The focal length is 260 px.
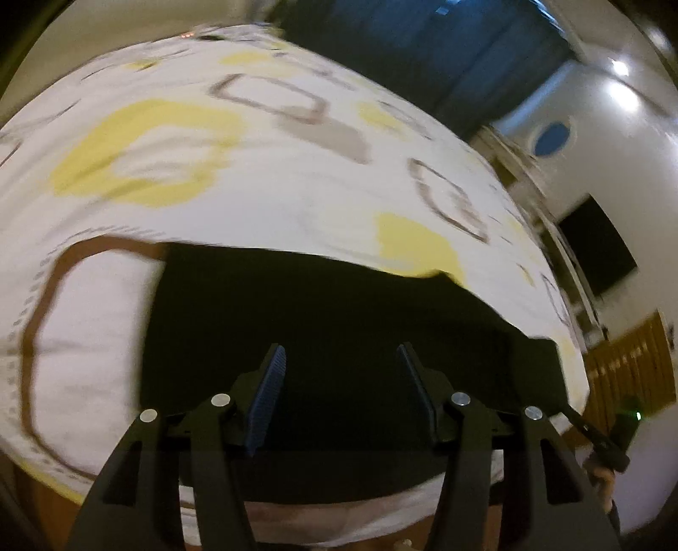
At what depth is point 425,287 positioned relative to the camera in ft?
0.962

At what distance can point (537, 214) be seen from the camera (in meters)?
1.879

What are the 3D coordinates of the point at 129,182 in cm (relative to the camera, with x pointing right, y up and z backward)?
(-21.0, 9.8, -17.7)

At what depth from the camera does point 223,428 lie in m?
0.061

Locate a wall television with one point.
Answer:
(593, 254)

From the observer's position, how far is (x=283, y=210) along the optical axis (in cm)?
26.8

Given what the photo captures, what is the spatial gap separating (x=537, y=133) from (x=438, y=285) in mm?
3429

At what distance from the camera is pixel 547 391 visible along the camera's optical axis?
315 millimetres

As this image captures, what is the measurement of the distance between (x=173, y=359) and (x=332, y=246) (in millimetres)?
193

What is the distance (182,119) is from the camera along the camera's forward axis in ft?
0.843

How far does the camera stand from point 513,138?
2453 mm

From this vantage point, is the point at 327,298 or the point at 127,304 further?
the point at 327,298

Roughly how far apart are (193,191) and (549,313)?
0.952 metres

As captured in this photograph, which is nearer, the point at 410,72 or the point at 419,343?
the point at 419,343

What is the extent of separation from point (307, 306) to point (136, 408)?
0.491 ft

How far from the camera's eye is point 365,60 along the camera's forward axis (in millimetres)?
2033

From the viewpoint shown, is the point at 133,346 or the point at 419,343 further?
the point at 419,343

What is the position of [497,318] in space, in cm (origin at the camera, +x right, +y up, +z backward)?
(25.1, -5.8, -36.2)
